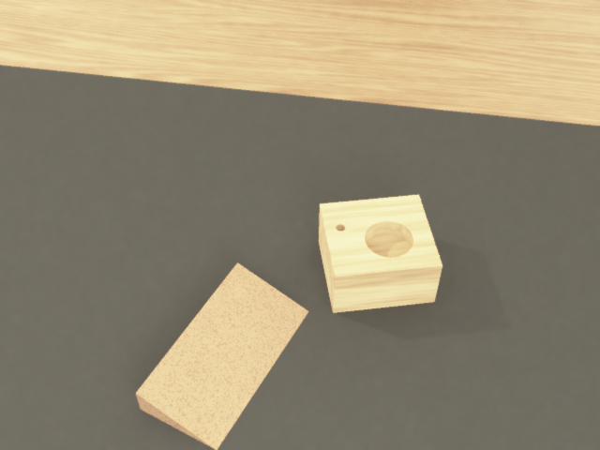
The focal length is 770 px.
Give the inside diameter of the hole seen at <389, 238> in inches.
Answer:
1.2 in
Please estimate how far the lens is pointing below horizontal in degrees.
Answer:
48 degrees
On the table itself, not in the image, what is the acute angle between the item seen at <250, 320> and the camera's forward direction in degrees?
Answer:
28 degrees
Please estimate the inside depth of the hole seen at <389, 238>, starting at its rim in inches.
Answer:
0.5 in
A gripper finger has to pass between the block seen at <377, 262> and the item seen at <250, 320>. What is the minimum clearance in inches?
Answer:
0.6 in
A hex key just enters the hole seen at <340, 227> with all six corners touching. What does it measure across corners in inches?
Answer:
0.2 in
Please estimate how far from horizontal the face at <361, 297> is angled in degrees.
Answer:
90 degrees
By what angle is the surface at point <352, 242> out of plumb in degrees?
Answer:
90 degrees
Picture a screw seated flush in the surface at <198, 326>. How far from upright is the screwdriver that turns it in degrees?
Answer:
19 degrees
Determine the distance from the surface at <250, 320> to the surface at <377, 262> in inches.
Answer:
3.3 in
